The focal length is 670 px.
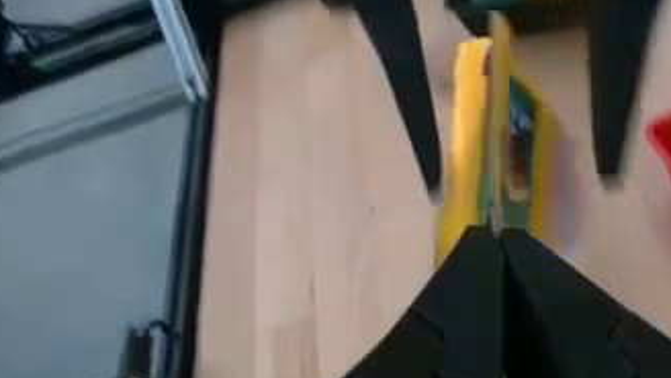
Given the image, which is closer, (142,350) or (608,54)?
(608,54)

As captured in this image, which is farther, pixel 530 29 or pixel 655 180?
pixel 530 29

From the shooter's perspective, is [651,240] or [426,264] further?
[426,264]

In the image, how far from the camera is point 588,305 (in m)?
0.074

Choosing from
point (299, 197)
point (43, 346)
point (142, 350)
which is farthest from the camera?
point (43, 346)

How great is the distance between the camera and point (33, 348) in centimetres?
179.7

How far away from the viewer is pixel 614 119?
0.582 ft

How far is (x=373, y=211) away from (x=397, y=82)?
324mm

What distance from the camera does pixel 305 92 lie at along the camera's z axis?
2.006ft

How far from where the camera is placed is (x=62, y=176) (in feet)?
6.995

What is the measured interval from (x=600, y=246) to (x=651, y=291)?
4.3cm

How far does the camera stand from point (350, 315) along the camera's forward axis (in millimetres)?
465

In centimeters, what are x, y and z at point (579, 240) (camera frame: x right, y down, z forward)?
(16.0, 3.4, 41.9)

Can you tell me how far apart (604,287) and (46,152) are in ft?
7.085

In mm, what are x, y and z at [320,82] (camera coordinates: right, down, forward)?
(-12, -98, 611)

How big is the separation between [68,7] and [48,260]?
4.086ft

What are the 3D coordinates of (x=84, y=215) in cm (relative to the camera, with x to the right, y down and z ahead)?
(-65.5, 6.6, 190.4)

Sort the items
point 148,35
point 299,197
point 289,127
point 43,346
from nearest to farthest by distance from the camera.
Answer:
point 299,197 → point 289,127 → point 148,35 → point 43,346

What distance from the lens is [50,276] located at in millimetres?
1923

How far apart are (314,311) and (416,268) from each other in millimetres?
78

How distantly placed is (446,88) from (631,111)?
0.370 metres

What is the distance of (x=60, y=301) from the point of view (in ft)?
6.047

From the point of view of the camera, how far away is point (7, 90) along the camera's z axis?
2.643ft
